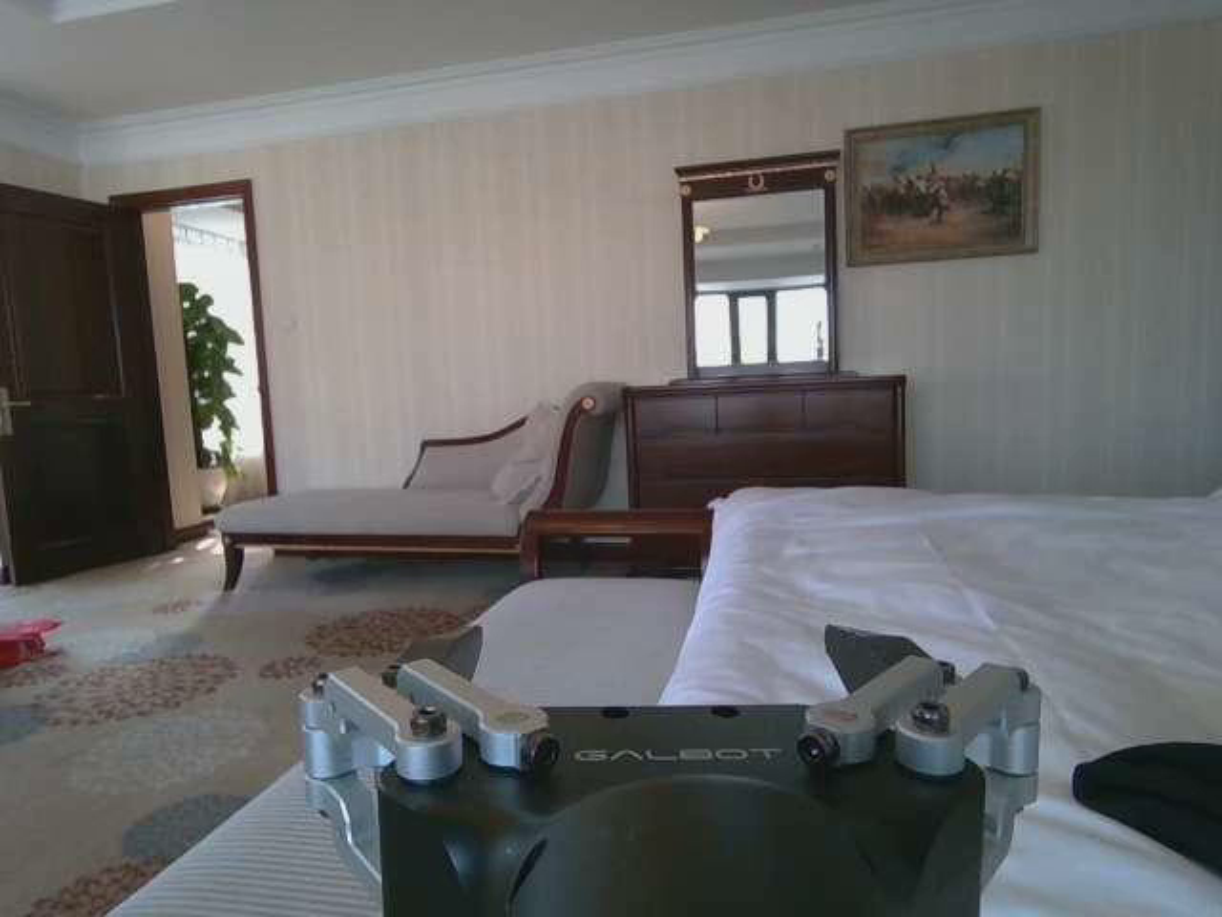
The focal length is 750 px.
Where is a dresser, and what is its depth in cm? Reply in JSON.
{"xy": [707, 440], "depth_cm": 319.7}
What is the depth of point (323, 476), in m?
4.147
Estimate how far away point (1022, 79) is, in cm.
319.3
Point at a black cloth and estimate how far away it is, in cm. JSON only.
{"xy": [1156, 788], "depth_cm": 40.6}
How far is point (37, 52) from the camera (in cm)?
333.0
